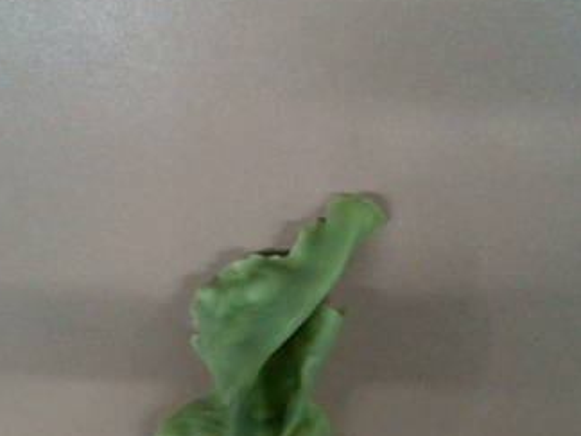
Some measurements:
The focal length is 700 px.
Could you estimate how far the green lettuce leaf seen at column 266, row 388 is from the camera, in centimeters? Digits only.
22
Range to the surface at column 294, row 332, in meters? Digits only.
0.22
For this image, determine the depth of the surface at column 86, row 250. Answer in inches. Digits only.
9
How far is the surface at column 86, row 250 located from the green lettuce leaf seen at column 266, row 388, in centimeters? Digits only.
8
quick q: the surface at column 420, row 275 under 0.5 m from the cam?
Yes.
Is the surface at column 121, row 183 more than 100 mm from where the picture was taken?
Yes.
